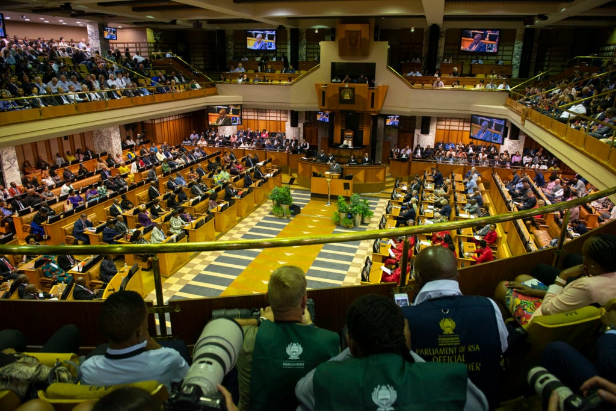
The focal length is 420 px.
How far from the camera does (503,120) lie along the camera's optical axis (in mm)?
16391

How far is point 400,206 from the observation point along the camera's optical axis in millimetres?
12859

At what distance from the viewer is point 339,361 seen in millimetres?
1418

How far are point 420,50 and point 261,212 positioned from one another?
14568mm

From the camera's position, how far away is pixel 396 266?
661 centimetres

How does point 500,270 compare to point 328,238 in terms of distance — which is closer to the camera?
point 328,238

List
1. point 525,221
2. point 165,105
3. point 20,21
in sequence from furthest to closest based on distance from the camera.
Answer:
1. point 20,21
2. point 165,105
3. point 525,221

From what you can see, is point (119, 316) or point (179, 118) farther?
point (179, 118)

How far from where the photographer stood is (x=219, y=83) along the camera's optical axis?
2130 cm

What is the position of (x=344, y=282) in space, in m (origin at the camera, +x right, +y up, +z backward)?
(0.81, -1.71, -9.25)

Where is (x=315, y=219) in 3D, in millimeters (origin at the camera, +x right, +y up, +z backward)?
(244, -450, -13508)

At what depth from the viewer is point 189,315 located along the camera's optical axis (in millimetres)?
2205

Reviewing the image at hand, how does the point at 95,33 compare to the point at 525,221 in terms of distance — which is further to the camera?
the point at 95,33

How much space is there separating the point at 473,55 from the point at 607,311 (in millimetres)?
23165

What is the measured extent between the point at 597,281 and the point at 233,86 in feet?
68.3

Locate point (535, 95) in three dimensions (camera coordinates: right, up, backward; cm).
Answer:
(737, 355, -1348)

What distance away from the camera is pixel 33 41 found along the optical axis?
20531 millimetres

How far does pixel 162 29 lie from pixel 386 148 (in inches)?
617

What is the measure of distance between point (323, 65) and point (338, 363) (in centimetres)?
1953

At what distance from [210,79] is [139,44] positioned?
7113 millimetres

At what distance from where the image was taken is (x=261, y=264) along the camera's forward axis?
391 inches

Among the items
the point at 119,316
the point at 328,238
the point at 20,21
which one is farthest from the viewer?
the point at 20,21

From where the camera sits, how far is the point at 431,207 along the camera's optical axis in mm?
12062
